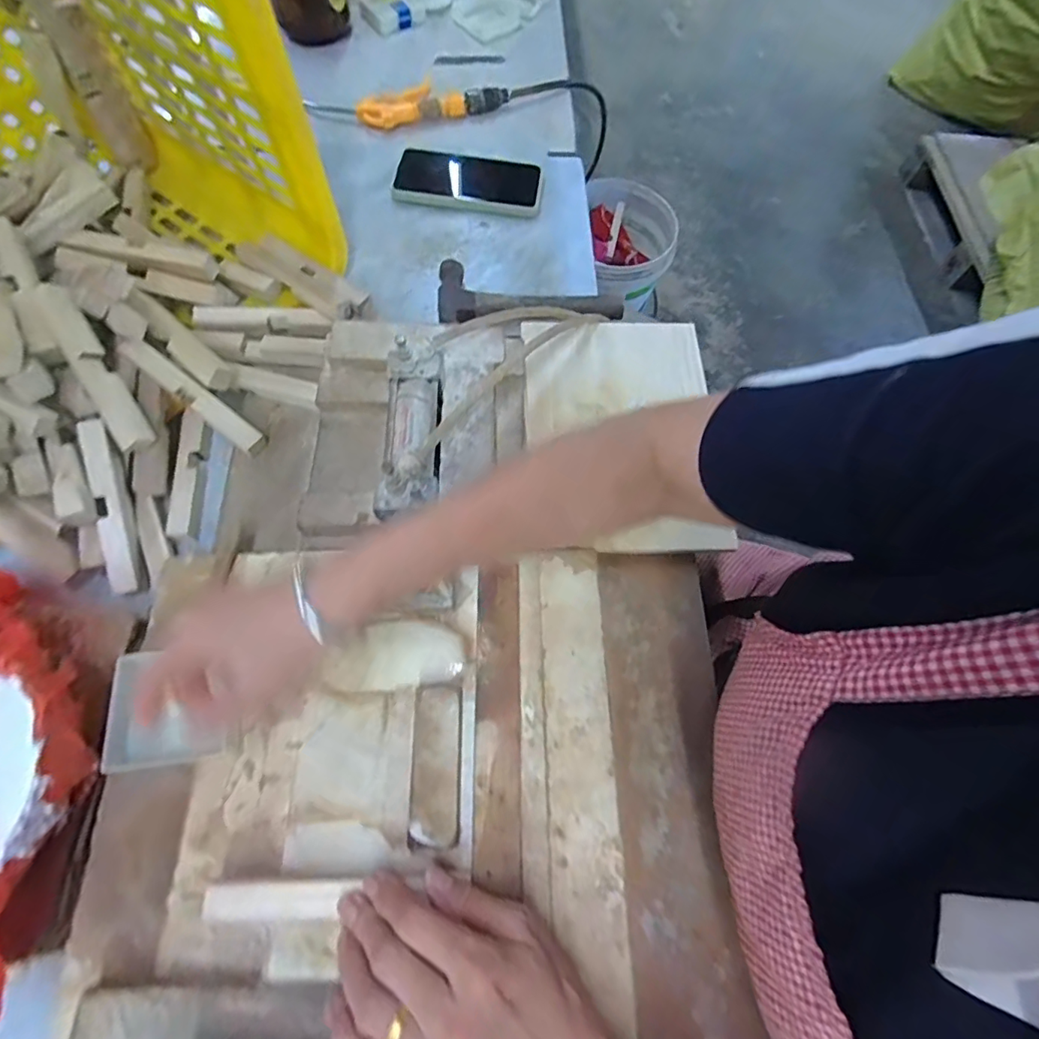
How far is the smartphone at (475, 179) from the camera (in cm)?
60.0
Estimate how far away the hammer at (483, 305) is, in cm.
53.5
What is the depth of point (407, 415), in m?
0.374
